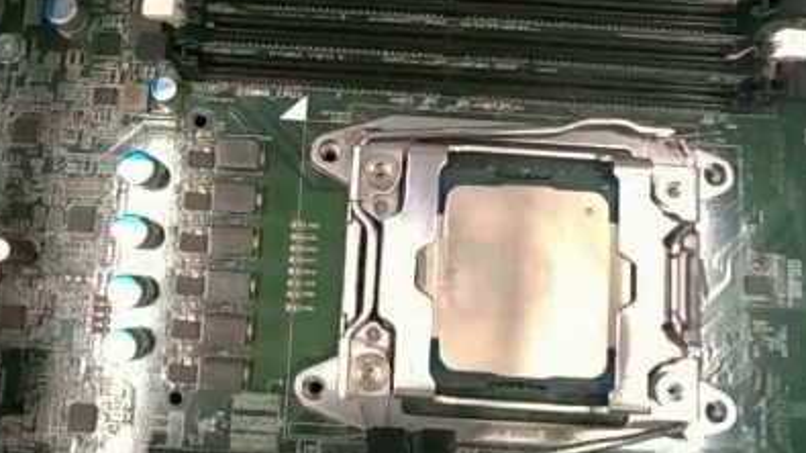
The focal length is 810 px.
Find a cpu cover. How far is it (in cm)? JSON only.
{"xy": [394, 270], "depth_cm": 18.7}
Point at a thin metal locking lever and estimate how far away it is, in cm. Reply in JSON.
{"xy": [578, 447], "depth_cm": 18.5}
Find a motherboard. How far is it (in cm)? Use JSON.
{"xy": [15, 327], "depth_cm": 18.9}
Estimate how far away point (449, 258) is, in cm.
18.6
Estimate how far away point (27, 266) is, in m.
0.192
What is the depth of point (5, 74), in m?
0.200
